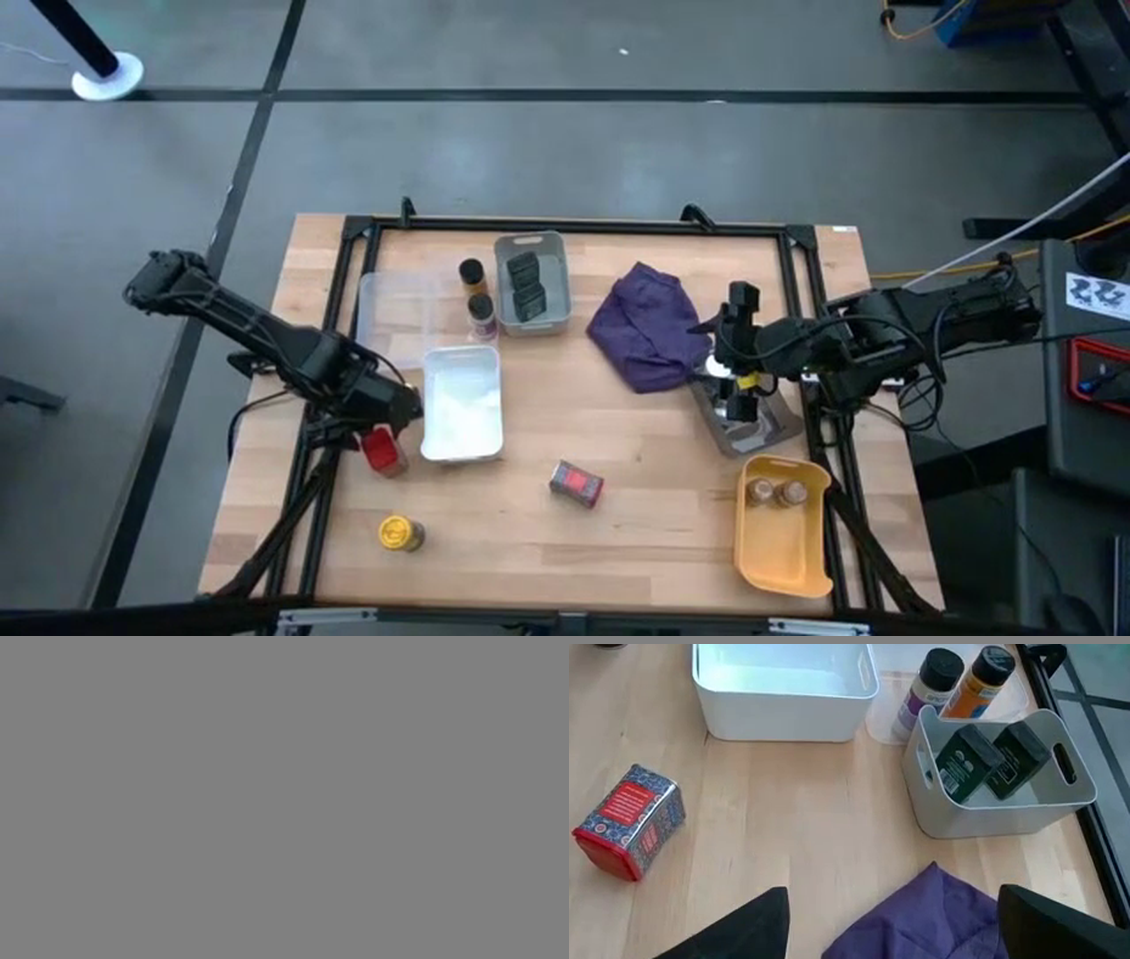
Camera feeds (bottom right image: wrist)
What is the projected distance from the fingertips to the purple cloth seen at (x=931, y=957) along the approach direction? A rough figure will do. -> 21 cm
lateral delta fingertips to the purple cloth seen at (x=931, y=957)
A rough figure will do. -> Right 7 cm
